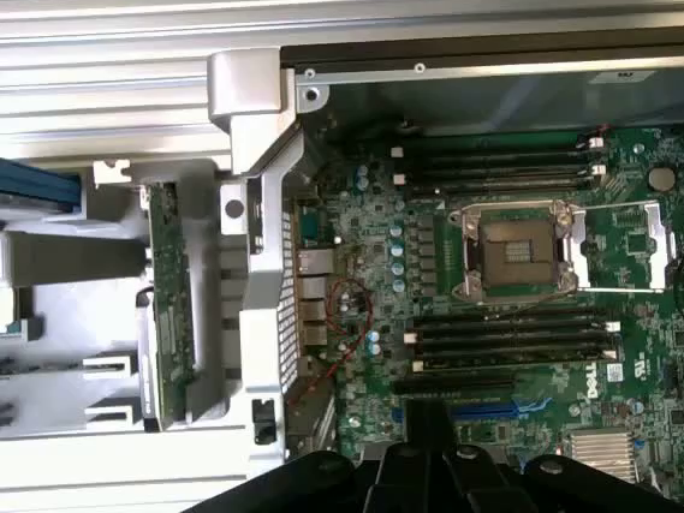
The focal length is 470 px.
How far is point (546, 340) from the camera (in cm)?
35.0
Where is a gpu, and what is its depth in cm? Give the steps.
Position in the image: (170, 297)
Edges: (165, 182), (178, 421)
Size in pixels = √((178 − 165)² + (421 − 182)²) = 239 px
Physical size ≈ 16.4 cm
Depth = focal length × physical size ÷ size in pixels = 470 × 16.4 ÷ 239 = 32.3 cm
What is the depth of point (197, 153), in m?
0.39
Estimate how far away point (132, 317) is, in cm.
37.4
